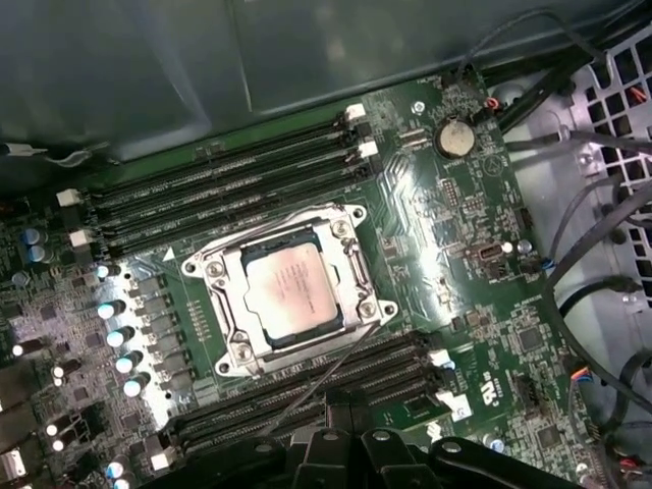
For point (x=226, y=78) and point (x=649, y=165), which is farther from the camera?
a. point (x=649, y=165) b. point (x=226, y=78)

a

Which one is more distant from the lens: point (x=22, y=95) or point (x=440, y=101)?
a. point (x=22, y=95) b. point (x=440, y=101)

b

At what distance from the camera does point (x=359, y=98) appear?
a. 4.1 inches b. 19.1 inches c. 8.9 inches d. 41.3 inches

c

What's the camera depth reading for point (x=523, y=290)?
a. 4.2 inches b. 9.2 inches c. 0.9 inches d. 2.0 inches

b

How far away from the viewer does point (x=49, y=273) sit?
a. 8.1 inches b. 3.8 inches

a

